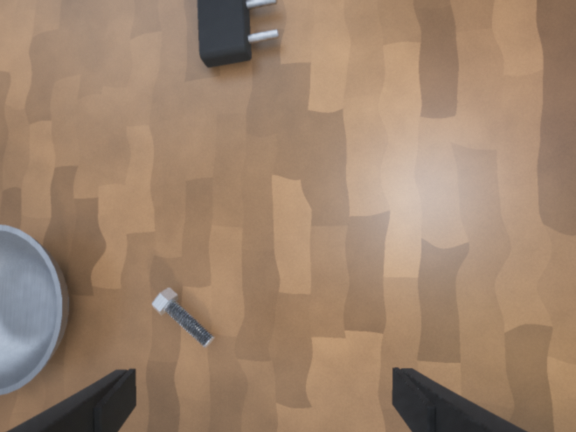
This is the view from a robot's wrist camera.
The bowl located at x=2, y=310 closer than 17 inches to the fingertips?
yep
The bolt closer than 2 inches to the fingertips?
nope
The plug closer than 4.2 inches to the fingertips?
nope
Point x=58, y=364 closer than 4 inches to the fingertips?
nope
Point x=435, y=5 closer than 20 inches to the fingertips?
yep
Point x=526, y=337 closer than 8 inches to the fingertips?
yep
